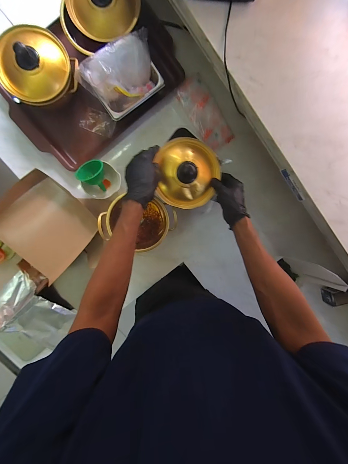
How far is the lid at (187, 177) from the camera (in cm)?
49.9
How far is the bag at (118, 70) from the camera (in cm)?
50.7
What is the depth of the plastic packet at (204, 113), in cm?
60.0
